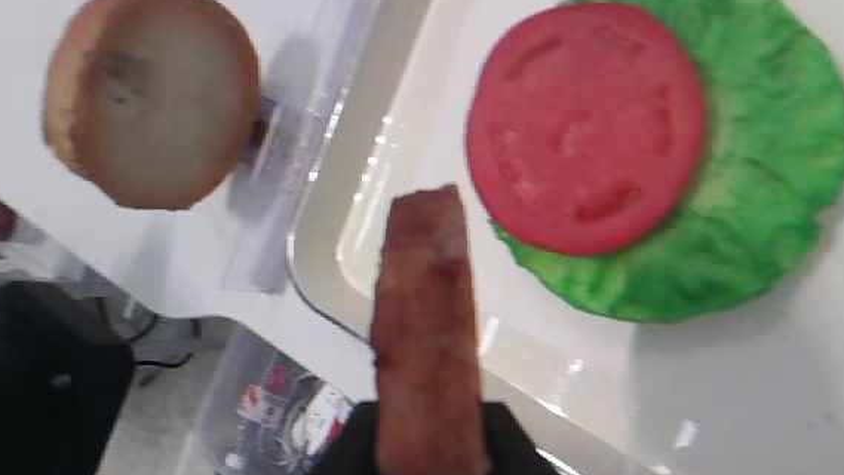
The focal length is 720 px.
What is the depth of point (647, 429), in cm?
26.3
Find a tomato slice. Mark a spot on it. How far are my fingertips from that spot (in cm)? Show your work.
Where the fingertips would meet: pixel (428, 448), depth ≈ 12.2 cm
Tomato slice: pixel (586, 126), depth ≈ 24.4 cm
Ahead = object depth - fingertip depth = 24.4 - 12.2 = 12.2 cm
Right of the fingertips ≈ 5.3 cm
Down from the fingertips ≈ -8.3 cm
Distance = sqrt(ahead^2 + right^2 + down^2) = sqrt(12.2^2 + 5.3^2 + (-8.3)^2) = 15.7 cm
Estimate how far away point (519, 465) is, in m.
0.094
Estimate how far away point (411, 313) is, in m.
0.092
